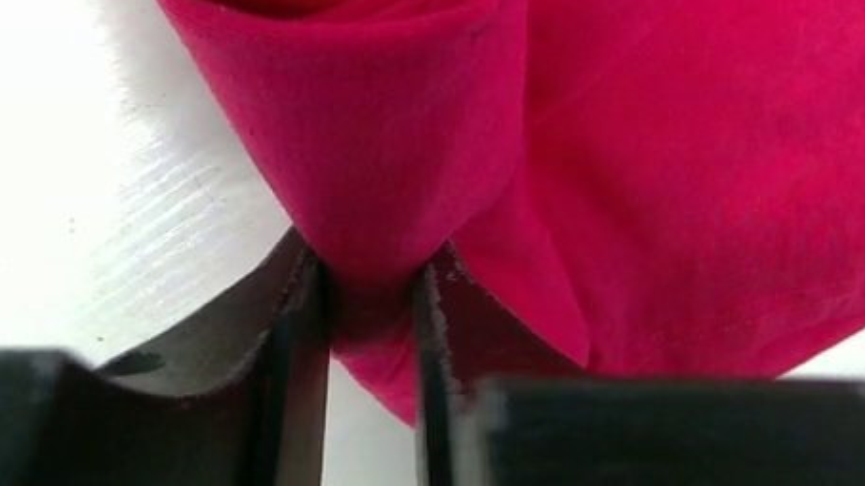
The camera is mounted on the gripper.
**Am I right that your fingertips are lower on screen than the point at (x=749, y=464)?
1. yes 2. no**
2.

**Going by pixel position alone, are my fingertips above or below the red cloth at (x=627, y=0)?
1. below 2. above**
1.

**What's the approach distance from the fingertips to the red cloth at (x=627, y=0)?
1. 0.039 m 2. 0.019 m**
1.

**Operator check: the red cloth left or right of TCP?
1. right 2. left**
1.

